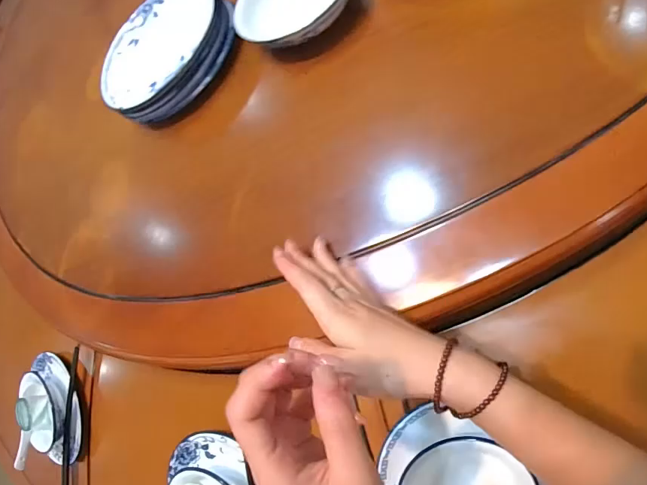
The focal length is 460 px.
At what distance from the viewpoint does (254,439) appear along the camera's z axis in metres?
0.189

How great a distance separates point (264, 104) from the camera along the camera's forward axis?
1.447 ft

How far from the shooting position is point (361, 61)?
40.3 cm

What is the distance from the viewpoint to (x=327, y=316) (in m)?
0.288

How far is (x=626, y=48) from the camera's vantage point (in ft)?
0.984

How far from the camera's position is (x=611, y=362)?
0.321 meters

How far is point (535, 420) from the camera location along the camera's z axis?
0.227 m

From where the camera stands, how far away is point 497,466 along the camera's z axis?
33.2 centimetres

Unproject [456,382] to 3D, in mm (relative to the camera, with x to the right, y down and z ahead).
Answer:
(75, 81, 249)

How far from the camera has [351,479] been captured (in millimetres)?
192
